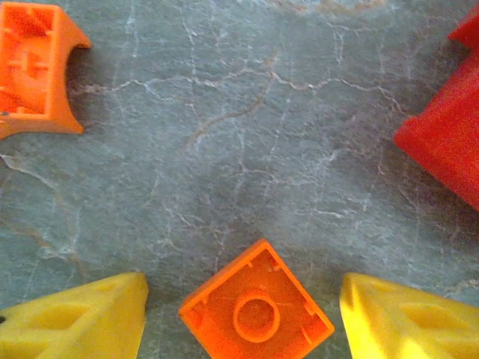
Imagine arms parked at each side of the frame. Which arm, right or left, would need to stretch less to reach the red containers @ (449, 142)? right
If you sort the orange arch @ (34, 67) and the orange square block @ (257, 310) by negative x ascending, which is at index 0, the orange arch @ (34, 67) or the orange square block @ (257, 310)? the orange square block
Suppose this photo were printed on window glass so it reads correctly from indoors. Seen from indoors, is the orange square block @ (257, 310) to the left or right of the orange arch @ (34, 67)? right
